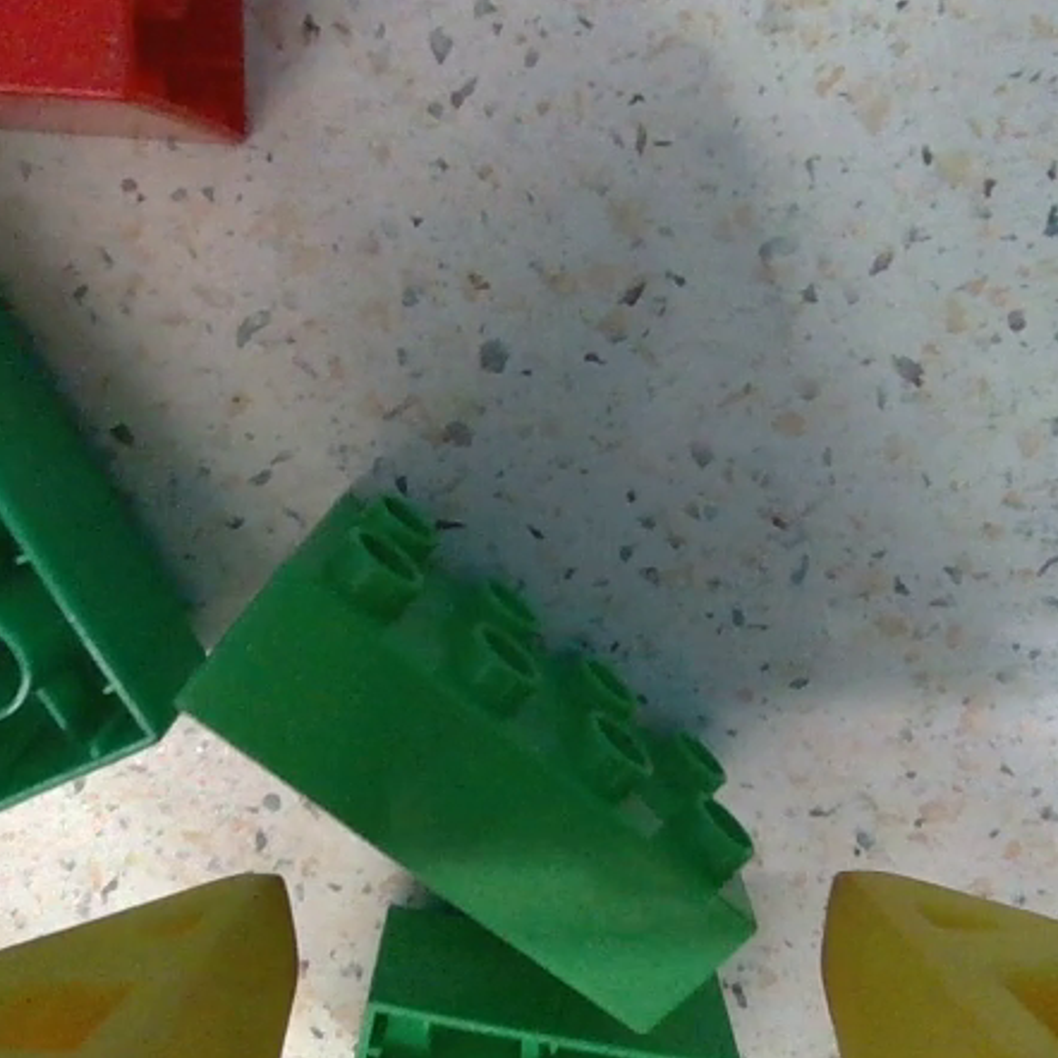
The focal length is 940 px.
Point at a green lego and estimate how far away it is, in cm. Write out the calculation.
Pixel: (393, 685)
Edge pixels: (268, 584), (739, 946)
Size in the image = √((739 - 268)² + (946 - 584)²) = 594 px
True size ≈ 6.2 cm
Distance from the camera = focal length · true size / size in the image = 940 · 6.2 / 594 = 9.8 cm
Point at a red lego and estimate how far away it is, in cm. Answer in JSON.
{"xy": [140, 63], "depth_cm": 7.6}
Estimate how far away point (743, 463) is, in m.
0.116
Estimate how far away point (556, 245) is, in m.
0.108
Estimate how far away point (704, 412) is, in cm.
11.4
